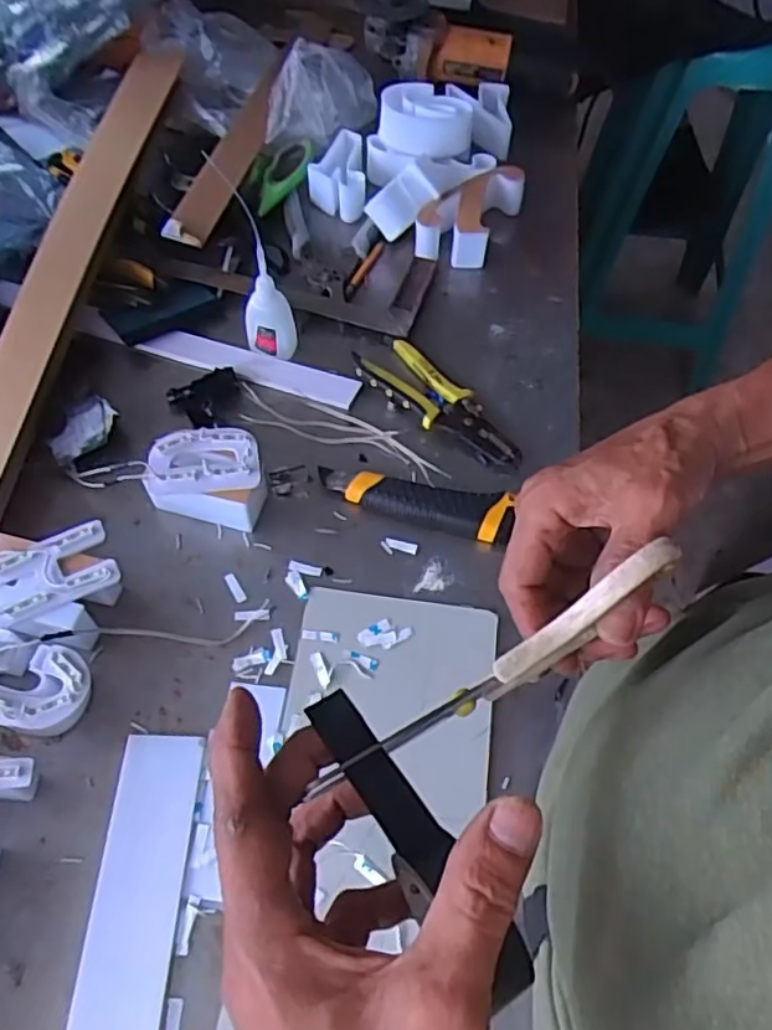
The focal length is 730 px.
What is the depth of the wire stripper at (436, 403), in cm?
62.7
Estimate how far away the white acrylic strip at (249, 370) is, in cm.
65.4
